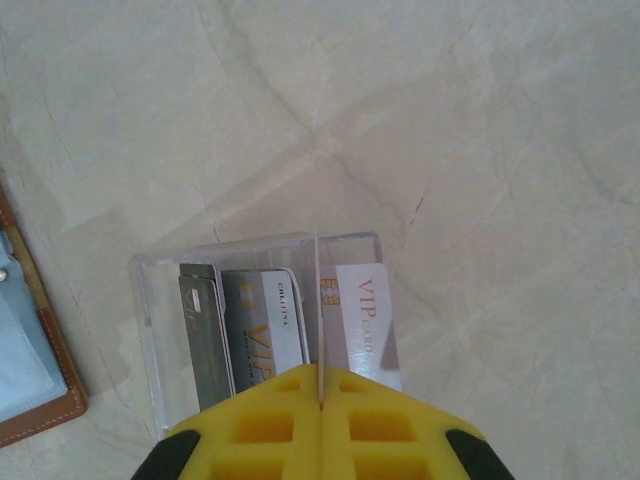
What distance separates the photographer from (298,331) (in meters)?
0.158

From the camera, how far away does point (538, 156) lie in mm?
235

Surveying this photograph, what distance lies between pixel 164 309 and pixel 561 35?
11.02 inches

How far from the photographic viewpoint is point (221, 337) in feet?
0.535

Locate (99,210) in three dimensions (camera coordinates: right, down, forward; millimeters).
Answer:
(-113, -16, 203)

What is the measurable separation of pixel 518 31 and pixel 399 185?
0.117m

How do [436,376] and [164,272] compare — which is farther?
[436,376]

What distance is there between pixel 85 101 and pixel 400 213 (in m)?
0.178

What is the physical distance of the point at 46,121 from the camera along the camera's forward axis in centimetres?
19.9

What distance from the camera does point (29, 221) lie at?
7.84 inches

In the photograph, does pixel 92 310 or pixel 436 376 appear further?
pixel 436 376

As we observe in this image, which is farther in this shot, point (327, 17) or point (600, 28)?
point (600, 28)

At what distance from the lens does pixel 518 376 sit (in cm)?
23.8

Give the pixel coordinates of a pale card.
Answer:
[318, 311]

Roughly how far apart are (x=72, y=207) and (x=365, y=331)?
163 mm

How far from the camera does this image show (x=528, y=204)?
235 millimetres

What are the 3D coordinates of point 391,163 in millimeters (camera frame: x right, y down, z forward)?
(43, -44, 223)

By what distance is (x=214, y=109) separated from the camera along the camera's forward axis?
209 mm
